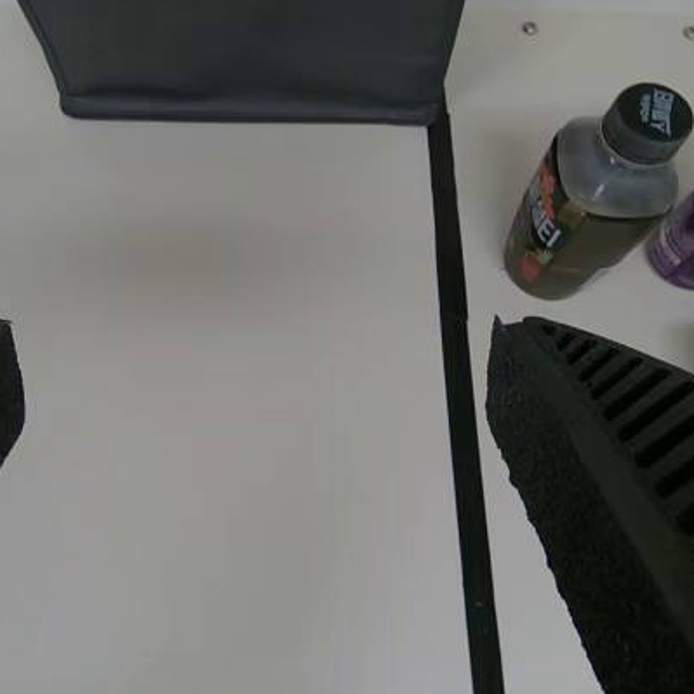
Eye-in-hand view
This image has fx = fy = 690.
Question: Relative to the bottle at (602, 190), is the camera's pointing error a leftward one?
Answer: Yes

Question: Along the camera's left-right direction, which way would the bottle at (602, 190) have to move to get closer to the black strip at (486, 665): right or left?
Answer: Left

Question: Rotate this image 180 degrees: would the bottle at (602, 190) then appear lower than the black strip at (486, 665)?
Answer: Yes

